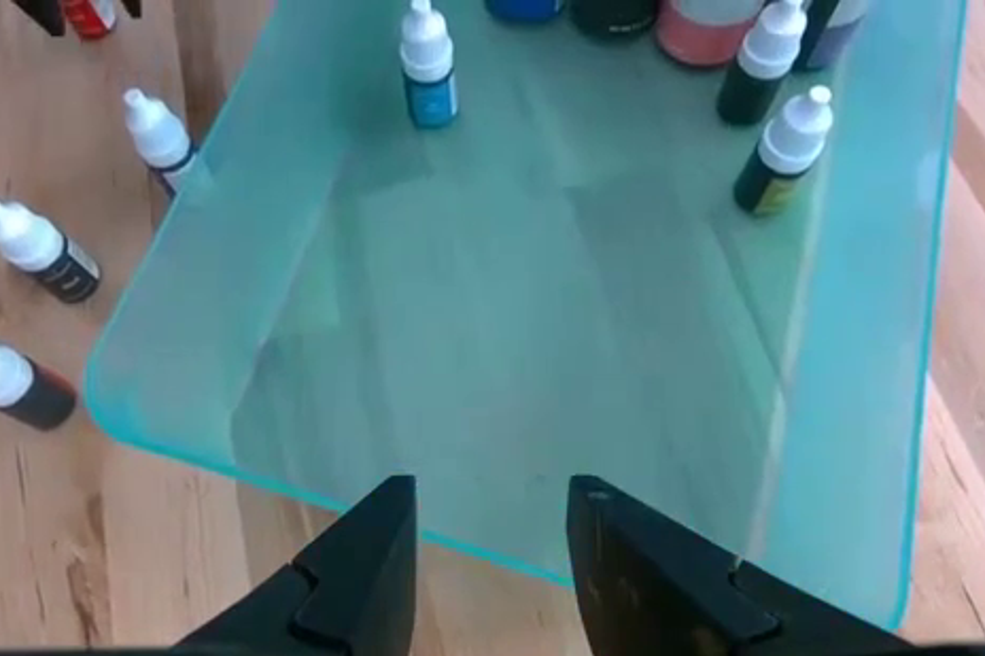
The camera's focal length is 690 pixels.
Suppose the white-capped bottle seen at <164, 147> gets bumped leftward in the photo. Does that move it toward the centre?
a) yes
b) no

b

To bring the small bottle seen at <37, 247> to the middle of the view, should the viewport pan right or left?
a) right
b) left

b

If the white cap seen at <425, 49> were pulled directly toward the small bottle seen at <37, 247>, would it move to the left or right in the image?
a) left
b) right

a

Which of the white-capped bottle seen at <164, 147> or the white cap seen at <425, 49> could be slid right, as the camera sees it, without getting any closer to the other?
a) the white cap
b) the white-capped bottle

a

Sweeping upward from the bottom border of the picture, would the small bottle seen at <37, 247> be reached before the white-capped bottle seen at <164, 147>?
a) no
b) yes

b

